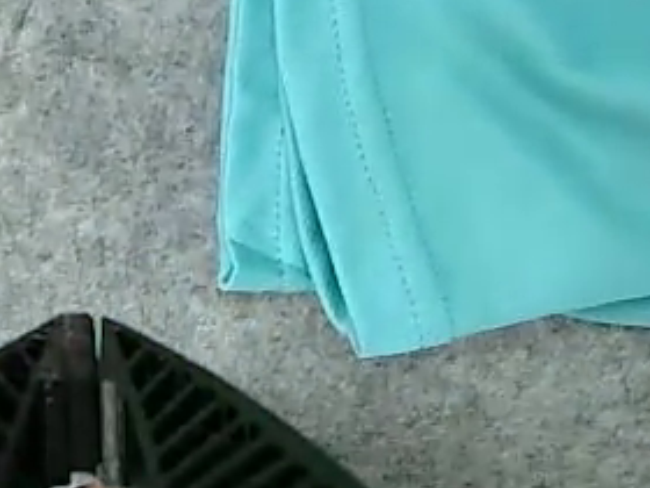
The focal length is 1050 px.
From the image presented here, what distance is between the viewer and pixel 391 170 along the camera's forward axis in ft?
0.72

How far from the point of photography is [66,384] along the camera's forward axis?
0.396 feet

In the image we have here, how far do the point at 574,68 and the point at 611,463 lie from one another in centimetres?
9.6

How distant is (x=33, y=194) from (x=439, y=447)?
0.11 m

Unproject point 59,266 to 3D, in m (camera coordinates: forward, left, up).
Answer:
(0.226, 0.058, -0.005)

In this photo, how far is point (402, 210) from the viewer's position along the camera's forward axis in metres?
0.22

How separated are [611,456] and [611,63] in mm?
93

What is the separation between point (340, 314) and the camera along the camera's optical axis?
0.746ft

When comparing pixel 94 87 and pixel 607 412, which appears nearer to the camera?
pixel 94 87

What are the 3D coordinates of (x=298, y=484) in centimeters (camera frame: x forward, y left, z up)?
(10.2, 0.3, -2.3)

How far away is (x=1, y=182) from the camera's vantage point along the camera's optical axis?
8.57 inches

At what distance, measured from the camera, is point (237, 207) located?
0.22 m

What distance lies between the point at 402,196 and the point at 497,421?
65 mm

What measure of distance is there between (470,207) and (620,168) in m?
0.03

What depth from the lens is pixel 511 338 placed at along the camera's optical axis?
248 mm

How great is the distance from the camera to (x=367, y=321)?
223 millimetres

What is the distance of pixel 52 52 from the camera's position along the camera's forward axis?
20.9cm

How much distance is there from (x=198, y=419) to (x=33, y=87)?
0.12 meters

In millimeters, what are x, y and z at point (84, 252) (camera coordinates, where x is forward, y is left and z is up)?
(226, 52, -2)
